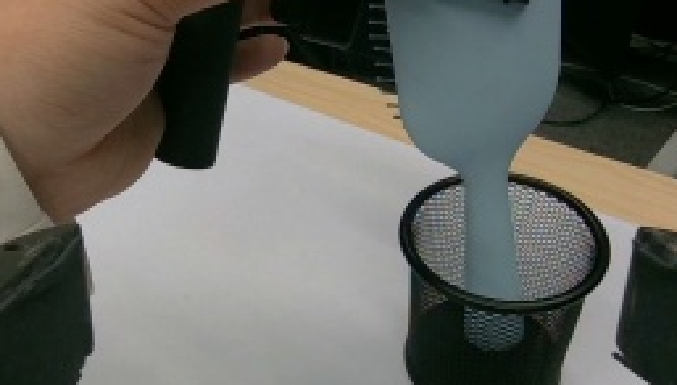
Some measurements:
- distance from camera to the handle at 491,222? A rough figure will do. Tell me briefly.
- Somewhere near 26 cm.
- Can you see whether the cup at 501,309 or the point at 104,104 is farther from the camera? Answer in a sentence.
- The more distant is the cup at 501,309.
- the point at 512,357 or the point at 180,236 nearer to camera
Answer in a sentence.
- That would be the point at 512,357.
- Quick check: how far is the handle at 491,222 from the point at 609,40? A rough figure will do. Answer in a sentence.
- My estimate is 151 cm.
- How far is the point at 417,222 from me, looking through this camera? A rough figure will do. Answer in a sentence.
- The camera is 28 cm from the point at 417,222.
